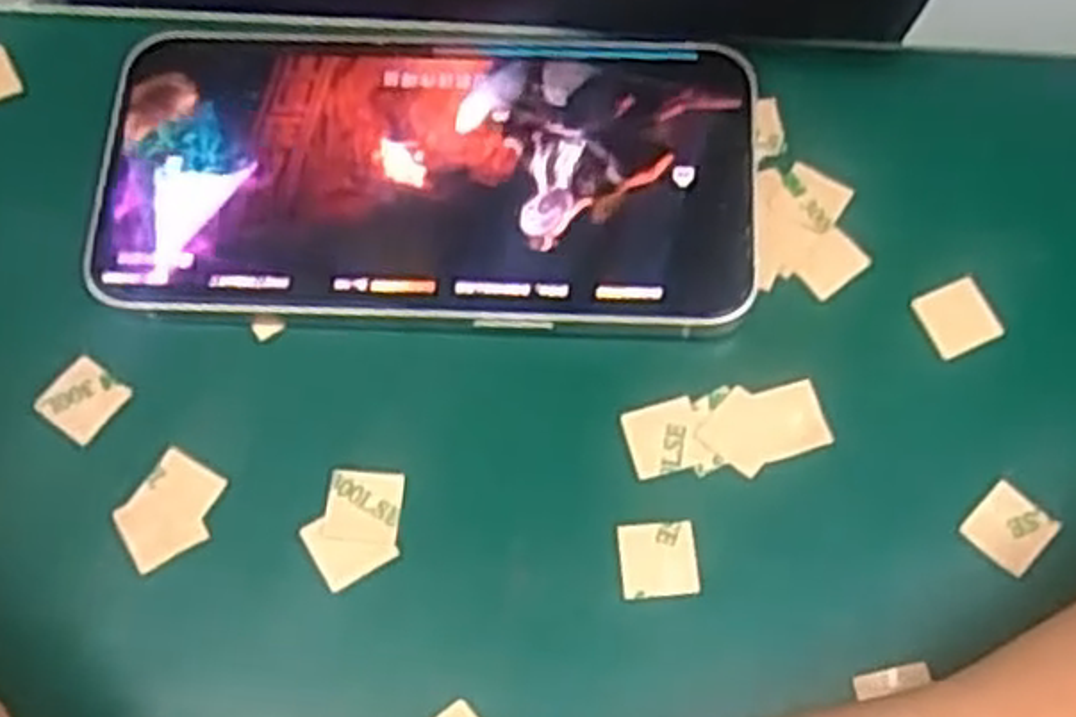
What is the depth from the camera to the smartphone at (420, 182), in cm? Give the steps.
Opposite edges: (104, 169), (753, 195)
Physical size across the view ≈ 14.7 cm
Size in pixels = √((753 - 104)² + (195 - 169)²) = 650 px
Focal length ≈ 1210 px
Distance from the camera = focal length · physical size / size in pixels = 1210 · 14.7 / 650 = 27.4 cm
